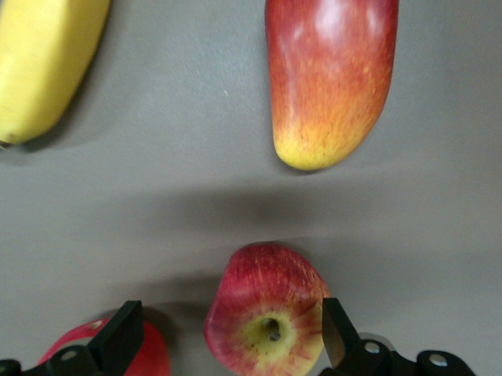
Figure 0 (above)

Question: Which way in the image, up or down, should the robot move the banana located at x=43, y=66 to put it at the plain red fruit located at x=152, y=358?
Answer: down

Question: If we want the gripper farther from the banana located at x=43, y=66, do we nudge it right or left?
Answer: right

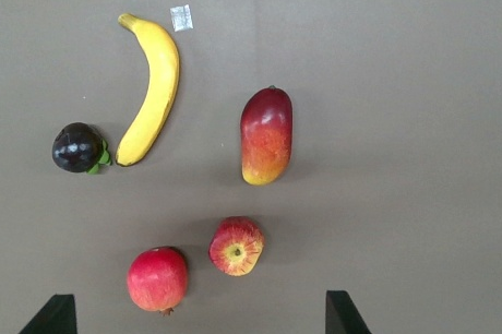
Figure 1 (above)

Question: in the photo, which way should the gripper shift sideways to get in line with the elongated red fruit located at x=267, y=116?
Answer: right

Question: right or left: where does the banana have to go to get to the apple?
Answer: right

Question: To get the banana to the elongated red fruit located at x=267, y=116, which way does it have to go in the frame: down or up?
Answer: down

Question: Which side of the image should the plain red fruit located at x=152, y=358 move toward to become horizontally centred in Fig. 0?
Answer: right

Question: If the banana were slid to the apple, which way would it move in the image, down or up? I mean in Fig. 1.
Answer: down

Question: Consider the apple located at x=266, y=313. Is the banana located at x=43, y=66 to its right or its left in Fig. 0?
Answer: left

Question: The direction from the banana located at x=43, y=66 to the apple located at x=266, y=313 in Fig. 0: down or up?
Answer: down

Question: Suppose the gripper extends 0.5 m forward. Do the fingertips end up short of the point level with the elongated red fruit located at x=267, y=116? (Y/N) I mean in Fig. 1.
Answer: N

